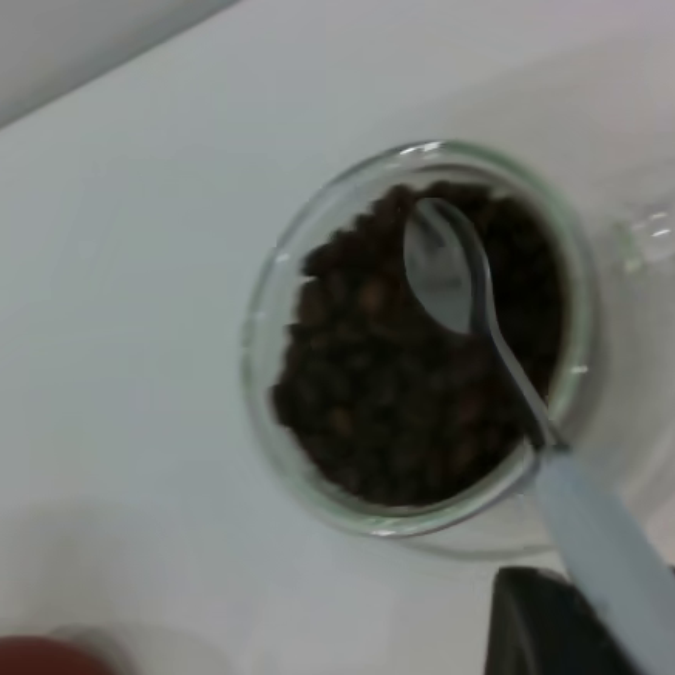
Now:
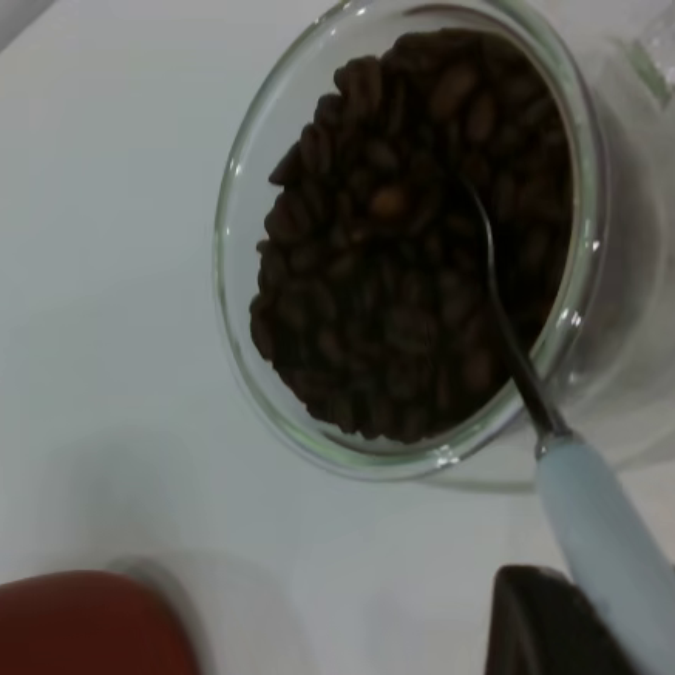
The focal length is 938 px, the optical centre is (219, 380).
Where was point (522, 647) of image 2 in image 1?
on the gripper
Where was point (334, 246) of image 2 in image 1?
[351, 335]
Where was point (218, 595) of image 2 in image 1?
[166, 664]
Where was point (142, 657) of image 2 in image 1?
out of view
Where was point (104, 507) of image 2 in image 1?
[50, 576]
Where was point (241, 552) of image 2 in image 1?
[194, 622]
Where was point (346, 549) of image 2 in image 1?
[302, 620]
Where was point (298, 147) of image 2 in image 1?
[323, 251]
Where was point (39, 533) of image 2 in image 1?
out of view
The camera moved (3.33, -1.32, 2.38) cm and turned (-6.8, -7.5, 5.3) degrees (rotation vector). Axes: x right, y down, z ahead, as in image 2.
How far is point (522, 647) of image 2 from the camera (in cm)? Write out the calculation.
In image 1: it moves with the camera, so can't triangulate
Depth ≈ 10.7 cm
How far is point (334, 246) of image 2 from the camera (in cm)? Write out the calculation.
In image 1: (351, 335)
Lens distortion: small
Without the rotation = (351, 335) rotated by (6.8, 7.5, -5.3) degrees = (472, 201)
Disparity in x = 472 − 334 = 138 px
Pixels from centre = 472 − 219 = 253 px
Depth = (focal length × move right − pixels from centre × move ahead) ÷ disparity = (938 × 3.33 − 253 × 2.38) ÷ 138 = (3123.54 − 602.14) ÷ 138 = 2521.4 ÷ 138 = 18.3 cm
